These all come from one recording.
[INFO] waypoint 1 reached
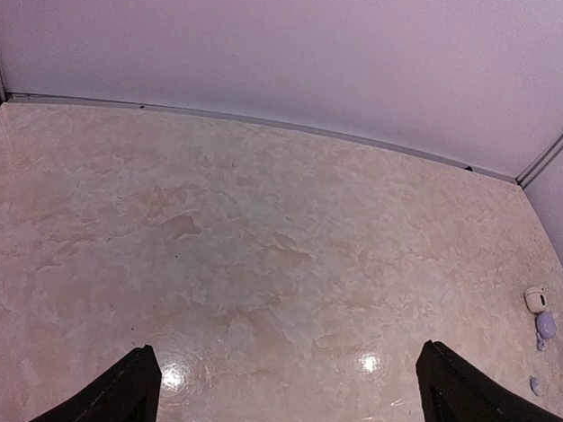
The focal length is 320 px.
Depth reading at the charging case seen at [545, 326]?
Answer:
36.9 centimeters
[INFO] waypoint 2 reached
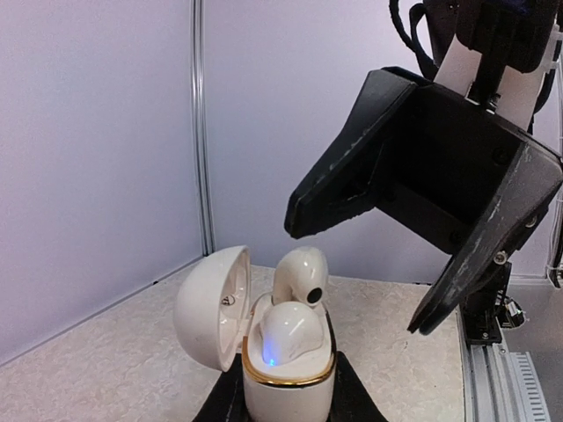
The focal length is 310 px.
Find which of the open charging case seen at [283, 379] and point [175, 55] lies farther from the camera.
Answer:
point [175, 55]
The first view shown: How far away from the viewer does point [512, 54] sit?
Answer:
41.4 centimeters
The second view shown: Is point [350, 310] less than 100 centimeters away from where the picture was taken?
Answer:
yes
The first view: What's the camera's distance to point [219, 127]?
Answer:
43.3 centimeters
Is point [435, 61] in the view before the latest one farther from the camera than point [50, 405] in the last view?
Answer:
yes
